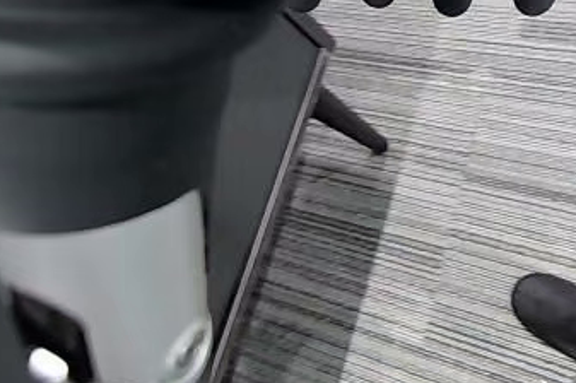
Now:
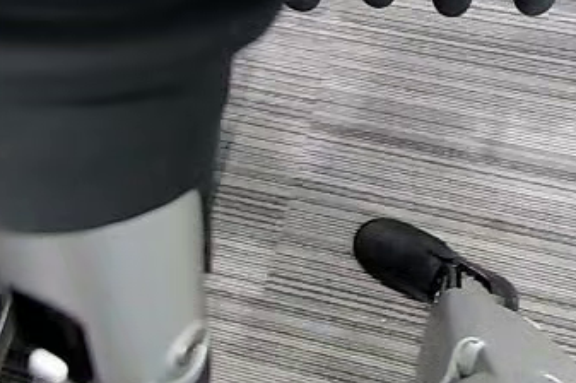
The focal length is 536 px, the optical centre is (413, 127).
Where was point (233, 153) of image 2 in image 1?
[393, 202]
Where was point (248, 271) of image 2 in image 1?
[409, 318]
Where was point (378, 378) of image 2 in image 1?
out of view
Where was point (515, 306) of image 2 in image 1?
out of view
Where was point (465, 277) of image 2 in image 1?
out of view
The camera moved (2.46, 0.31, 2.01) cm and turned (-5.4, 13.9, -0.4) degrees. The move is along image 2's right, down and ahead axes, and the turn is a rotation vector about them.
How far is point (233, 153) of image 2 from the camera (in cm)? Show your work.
Match in image 1: (393, 202)
Lens distortion: small
Without the rotation = (393, 202) rotated by (5.4, -13.9, 0.4) degrees = (259, 152)
Disparity in x = 259 - 233 = 26 px
Pixels from centre = 259 - 413 = -154 px
Depth = (focal length * move right - pixels from centre * move ahead) / disparity = (536 * 2.46 - (-154) * 2.01) / 26 = (1318.56 - (-309.54)) / 26 = 1628.1 / 26 = 62.6 cm
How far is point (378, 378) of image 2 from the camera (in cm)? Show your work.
Match in image 1: out of view, so can't triangulate
Depth by eye ≈ 56.0 cm
